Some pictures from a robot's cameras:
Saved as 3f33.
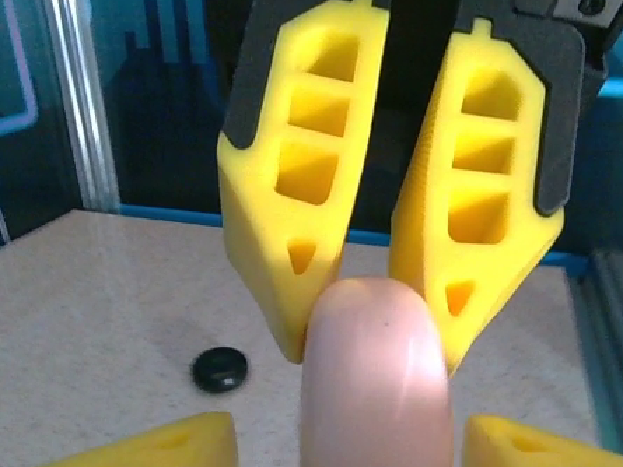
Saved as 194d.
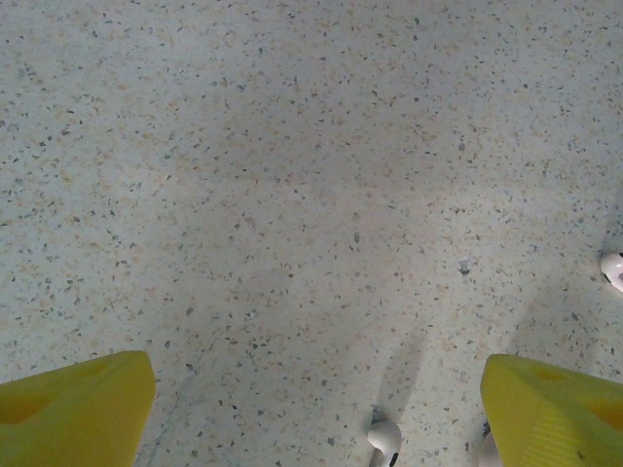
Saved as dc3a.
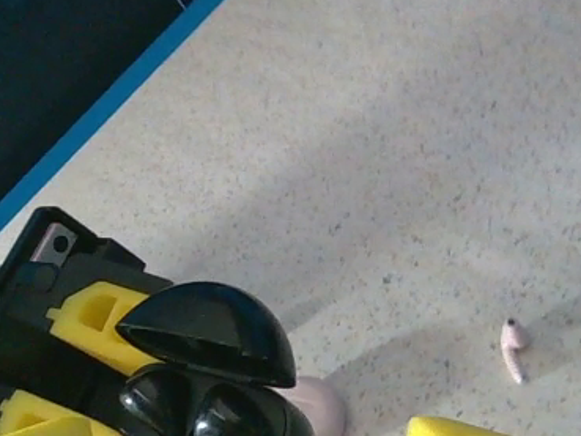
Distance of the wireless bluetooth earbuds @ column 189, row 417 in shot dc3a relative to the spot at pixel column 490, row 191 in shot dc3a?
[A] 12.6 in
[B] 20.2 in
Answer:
A
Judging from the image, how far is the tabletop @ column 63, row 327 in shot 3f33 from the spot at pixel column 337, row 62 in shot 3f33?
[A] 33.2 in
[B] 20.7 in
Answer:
B
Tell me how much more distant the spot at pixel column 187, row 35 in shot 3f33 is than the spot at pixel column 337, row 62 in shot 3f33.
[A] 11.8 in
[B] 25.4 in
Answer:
B
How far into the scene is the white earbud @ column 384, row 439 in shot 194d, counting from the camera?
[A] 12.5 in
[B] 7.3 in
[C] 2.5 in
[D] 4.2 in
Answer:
B
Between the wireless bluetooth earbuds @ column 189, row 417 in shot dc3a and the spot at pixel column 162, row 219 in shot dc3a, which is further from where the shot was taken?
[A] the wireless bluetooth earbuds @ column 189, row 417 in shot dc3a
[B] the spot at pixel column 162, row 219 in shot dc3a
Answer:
B
